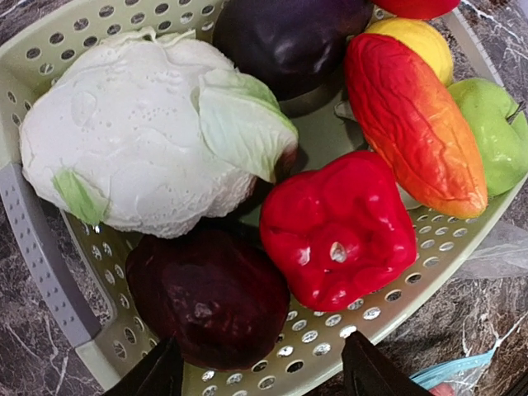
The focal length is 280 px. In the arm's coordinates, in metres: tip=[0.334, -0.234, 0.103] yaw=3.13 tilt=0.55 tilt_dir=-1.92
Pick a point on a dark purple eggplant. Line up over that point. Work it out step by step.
Dark purple eggplant: at (289, 43)
Going straight down, the gripper lands at: (256, 334)
Gap right in the picture ≈ 0.017 m
Gap up in the picture ≈ 0.132 m
Picture right, in the arm's axes = (cos(yaw), sin(yaw)) = (cos(3.13), sin(3.13)) = (-1.000, 0.012)
Picture up, in the arm's axes = (-sin(yaw), cos(yaw)) = (-0.012, -1.000)
Move = gap right × picture right + gap up × picture up = 0.017 × (-1.000, 0.012) + 0.132 × (-0.012, -1.000) = (-0.019, -0.132) m
New position = tip + move = (0.334, -0.234) + (-0.019, -0.132) = (0.315, -0.366) m
Length of the move = √((-0.019)² + (-0.132)²) = 0.133 m
Already lined up (within 0.02 m)? 0.133 ≥ 0.02, so no
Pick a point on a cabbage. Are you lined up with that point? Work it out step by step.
Cabbage: at (153, 136)
Going straight down, the gripper lands at: (256, 334)
Gap right in the picture ≈ -0.040 m
Gap up in the picture ≈ 0.080 m
Picture right, in the arm's axes = (cos(yaw), sin(yaw)) = (cos(3.13), sin(3.13)) = (-1.000, 0.012)
Picture up, in the arm's axes = (-sin(yaw), cos(yaw)) = (-0.012, -1.000)
Move = gap right × picture right + gap up × picture up = -0.040 × (-1.000, 0.012) + 0.080 × (-0.012, -1.000) = (0.039, -0.080) m
New position = tip + move = (0.334, -0.234) + (0.039, -0.080) = (0.373, -0.314) m
Length of the move = √(0.039² + (-0.080)²) = 0.089 m
Lined up (within 0.02 m)? 0.089 ≥ 0.02, so no
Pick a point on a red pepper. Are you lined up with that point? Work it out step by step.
Red pepper: at (338, 233)
Going straight down, the gripper lands at: (256, 334)
Gap right in the picture ≈ 0.037 m
Gap up in the picture ≈ 0.041 m
Picture right, in the arm's axes = (cos(yaw), sin(yaw)) = (cos(3.13), sin(3.13)) = (-1.000, 0.012)
Picture up, in the arm's axes = (-sin(yaw), cos(yaw)) = (-0.012, -1.000)
Move = gap right × picture right + gap up × picture up = 0.037 × (-1.000, 0.012) + 0.041 × (-0.012, -1.000) = (-0.037, -0.041) m
New position = tip + move = (0.334, -0.234) + (-0.037, -0.041) = (0.297, -0.275) m
Length of the move = √((-0.037)² + (-0.041)²) = 0.055 m
Lined up (within 0.02 m)? 0.055 ≥ 0.02, so no
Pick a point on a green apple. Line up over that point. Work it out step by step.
Green apple: at (499, 127)
Going straight down, the gripper lands at: (256, 334)
Gap right in the picture ≈ 0.144 m
Gap up in the picture ≈ 0.097 m
Picture right, in the arm's axes = (cos(yaw), sin(yaw)) = (cos(3.13), sin(3.13)) = (-1.000, 0.012)
Picture up, in the arm's axes = (-sin(yaw), cos(yaw)) = (-0.012, -1.000)
Move = gap right × picture right + gap up × picture up = 0.144 × (-1.000, 0.012) + 0.097 × (-0.012, -1.000) = (-0.145, -0.095) m
New position = tip + move = (0.334, -0.234) + (-0.145, -0.095) = (0.189, -0.329) m
Length of the move = √((-0.145)² + (-0.095)²) = 0.173 m
Already lined up (within 0.02 m)? 0.173 ≥ 0.02, so no
